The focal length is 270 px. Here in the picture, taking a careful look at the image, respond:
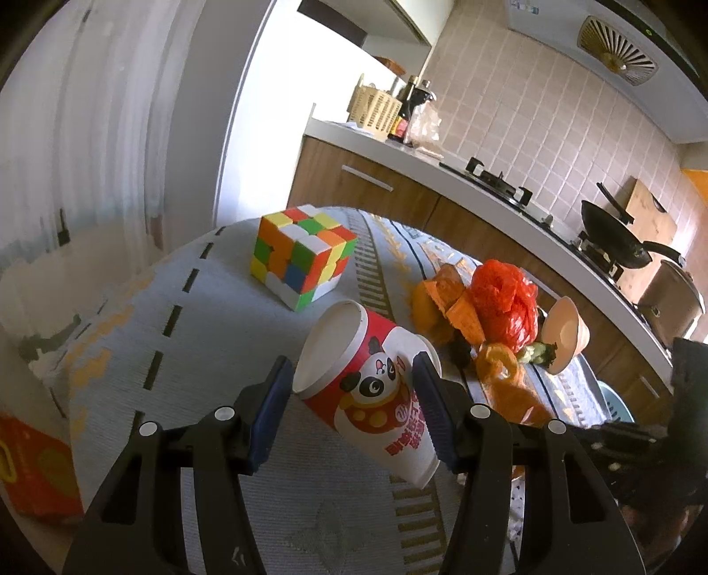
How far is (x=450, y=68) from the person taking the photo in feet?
2.63

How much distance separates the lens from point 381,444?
0.329ft

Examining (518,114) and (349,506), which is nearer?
(349,506)

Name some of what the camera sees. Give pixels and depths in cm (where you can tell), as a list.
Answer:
- kitchen counter (472, 186): 49.5 cm
- pan (619, 239)
- round table (132, 331): 12.9 cm
- orange box (31, 469)

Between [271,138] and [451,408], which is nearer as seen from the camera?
[451,408]

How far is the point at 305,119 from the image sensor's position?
59.9 centimetres

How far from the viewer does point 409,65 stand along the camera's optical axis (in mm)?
859

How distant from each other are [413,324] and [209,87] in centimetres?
65.3

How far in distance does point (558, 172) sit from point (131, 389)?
1.26 m

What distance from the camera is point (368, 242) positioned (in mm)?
324

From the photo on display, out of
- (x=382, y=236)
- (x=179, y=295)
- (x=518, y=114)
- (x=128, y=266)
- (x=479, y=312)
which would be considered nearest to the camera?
(x=179, y=295)

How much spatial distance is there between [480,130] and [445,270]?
0.98 metres

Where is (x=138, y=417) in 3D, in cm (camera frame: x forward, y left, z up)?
(9.8, 11.4, -6.6)

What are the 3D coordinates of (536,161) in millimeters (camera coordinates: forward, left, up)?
(804, -724, 522)

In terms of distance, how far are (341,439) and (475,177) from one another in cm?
78.3

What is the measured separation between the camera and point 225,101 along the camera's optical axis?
412 millimetres

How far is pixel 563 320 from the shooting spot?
0.868 feet

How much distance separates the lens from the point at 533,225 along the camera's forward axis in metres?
0.46
